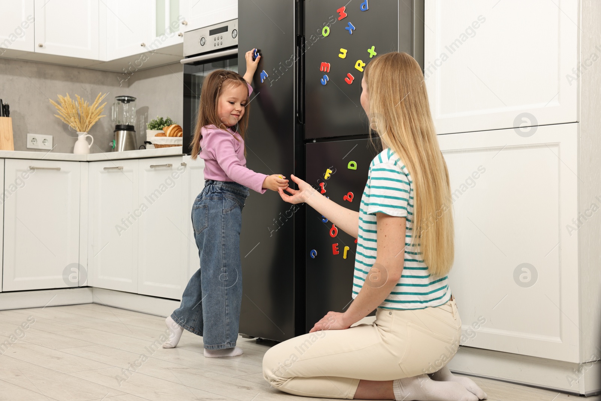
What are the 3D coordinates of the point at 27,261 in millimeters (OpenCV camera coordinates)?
(-1614, 359, 3318)

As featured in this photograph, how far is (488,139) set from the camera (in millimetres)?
1894

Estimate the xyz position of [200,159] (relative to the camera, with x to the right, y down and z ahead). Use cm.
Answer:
(-51, -21, 285)

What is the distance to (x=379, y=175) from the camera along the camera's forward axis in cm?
150

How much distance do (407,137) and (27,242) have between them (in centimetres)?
266

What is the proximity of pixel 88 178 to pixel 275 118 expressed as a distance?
1764mm

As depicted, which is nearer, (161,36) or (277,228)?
(277,228)

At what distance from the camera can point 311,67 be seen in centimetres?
223

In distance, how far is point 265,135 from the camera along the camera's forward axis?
7.76 ft

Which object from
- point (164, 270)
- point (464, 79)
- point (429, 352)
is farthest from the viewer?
point (164, 270)

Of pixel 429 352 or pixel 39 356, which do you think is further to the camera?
pixel 39 356

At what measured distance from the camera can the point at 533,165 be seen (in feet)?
5.87

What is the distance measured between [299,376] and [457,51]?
1229 millimetres

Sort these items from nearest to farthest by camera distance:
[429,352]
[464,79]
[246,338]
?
1. [429,352]
2. [464,79]
3. [246,338]

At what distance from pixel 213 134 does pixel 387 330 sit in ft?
3.39

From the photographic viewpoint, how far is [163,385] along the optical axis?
5.80ft

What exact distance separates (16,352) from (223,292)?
854 mm

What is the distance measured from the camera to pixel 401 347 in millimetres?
1496

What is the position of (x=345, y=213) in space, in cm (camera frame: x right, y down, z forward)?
(14, 4, 179)

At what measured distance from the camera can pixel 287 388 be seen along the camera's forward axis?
1631 millimetres

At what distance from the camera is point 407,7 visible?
2.01 m

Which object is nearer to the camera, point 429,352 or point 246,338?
point 429,352

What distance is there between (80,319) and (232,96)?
1.64 metres
